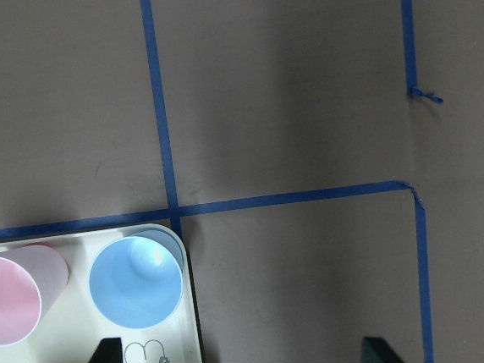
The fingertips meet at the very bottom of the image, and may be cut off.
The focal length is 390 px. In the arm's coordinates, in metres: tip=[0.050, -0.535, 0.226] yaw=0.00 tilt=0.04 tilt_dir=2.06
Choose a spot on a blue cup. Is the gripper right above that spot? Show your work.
Blue cup: at (134, 277)
Where the gripper would land: (234, 244)
Gap right in the picture ~ -0.099 m
Gap up in the picture ~ -0.029 m
Picture right, in the arm's axes = (cos(yaw), sin(yaw)) = (cos(0.00), sin(0.00)) = (1.000, 0.000)
Picture up, in the arm's axes = (-sin(yaw), cos(yaw)) = (0.000, 1.000)
Move = gap right * picture right + gap up * picture up = -0.099 * (1.000, 0.000) + (-0.029) * (0.000, 1.000) = (-0.099, -0.029) m
Goal = tip + move = (0.050, -0.535) + (-0.099, -0.029) = (-0.049, -0.564) m
Length of the move = sqrt((-0.099)**2 + (-0.029)**2) = 0.103 m
Lined up (within 0.02 m)? 0.103 >= 0.02, so no
